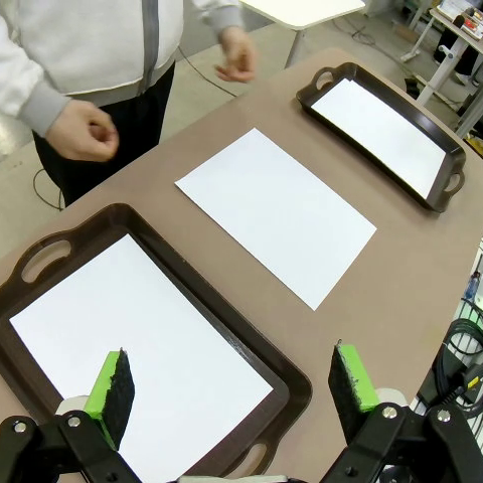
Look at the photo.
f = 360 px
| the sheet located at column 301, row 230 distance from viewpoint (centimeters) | 58.0 |
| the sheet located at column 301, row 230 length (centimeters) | 29.3 |
